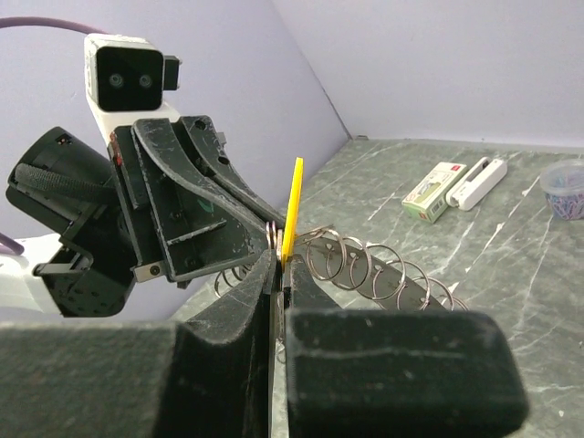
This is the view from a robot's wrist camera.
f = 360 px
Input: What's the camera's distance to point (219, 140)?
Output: 235 mm
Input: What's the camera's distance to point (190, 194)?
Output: 212 mm
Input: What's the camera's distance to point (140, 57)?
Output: 225 mm
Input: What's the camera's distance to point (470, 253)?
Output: 507 mm
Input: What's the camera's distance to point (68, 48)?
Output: 634 mm
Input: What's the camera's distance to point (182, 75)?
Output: 743 mm
